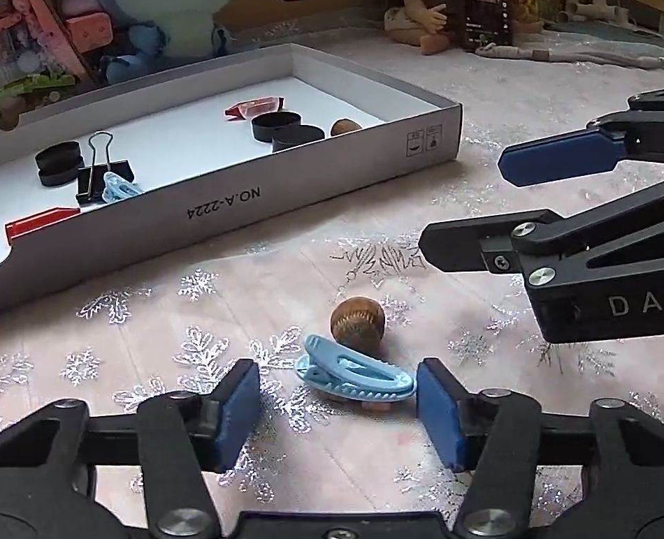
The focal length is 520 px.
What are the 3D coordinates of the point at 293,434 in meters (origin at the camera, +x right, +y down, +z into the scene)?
(-0.012, 0.051, 0.156)

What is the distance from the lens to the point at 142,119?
39.8 centimetres

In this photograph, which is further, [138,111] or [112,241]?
[138,111]

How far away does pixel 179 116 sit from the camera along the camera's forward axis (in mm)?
393

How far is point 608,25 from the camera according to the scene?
0.678 metres

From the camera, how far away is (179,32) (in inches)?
16.89

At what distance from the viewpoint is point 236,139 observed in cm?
34.3

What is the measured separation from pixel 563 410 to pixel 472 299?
0.203 ft

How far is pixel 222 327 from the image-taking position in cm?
19.7

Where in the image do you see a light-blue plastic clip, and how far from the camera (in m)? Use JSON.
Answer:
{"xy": [354, 377], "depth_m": 0.159}

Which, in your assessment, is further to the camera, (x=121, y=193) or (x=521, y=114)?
(x=521, y=114)

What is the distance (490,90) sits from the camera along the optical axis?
411 millimetres

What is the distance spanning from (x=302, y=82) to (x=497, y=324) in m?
0.327

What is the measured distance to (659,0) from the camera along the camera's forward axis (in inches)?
25.20

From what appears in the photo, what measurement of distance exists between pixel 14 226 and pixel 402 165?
0.218 m

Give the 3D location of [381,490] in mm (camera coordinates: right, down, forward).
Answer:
(14, 63, 139)

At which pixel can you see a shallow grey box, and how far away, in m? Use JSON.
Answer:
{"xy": [218, 207], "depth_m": 0.237}

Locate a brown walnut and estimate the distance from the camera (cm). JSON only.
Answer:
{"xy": [358, 323], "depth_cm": 17.7}

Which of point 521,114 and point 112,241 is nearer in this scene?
point 112,241

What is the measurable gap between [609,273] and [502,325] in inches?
3.37
